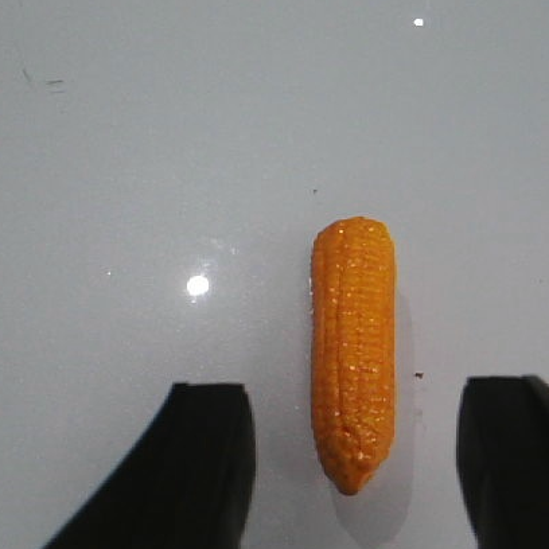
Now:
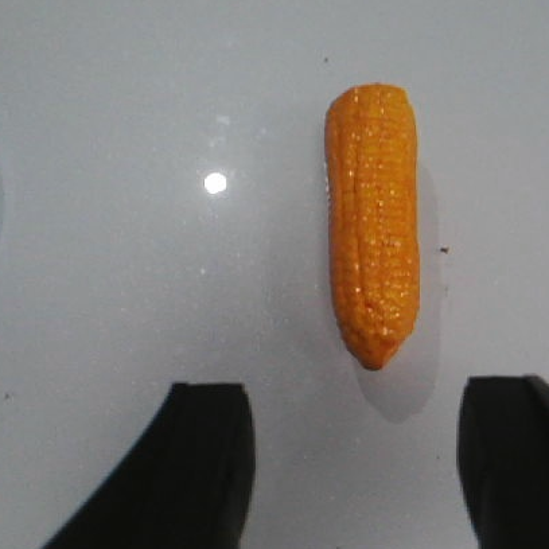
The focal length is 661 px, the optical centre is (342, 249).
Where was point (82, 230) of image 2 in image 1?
[74, 345]
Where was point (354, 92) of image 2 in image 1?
[339, 225]
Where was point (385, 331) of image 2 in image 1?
[361, 456]
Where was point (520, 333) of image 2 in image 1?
hidden
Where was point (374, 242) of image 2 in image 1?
[353, 368]
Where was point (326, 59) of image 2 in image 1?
[314, 192]
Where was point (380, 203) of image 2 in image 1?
[360, 330]
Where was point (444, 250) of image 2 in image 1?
[419, 376]
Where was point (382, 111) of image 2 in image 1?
[364, 243]
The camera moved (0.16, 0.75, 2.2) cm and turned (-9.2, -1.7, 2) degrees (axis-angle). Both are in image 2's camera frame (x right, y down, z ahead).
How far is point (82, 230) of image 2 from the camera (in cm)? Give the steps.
In image 1: (74, 345)
Lens distortion: small
Without the rotation = (74, 345) rotated by (9.2, 1.7, -2) degrees = (101, 246)
Parallax in x = 101 - 82 = 19 px
Pixels from centre = 101 - 342 = -241 px
Depth = (focal length * move right - pixels from centre * move ahead) / parallax = (661 * 0.16 - (-241) * 2.2) / 19 = (105.76 - (-530.2)) / 19 = 635.96 / 19 = 33.5 cm
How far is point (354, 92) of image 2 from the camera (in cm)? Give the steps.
In image 1: (339, 225)
Lens distortion: small
Without the rotation = (339, 225) rotated by (9.2, 1.7, -2) degrees = (356, 117)
Parallax in y = 117 - 92 = 25 px
Pixels from centre = 117 - 249 = -132 px
Depth = (focal length * move down - pixels from centre * move ahead) / parallax = (661 * 0.75 - (-132) * 2.2) / 25 = (495.75 - (-290.4)) / 25 = 786.15 / 25 = 31.4 cm
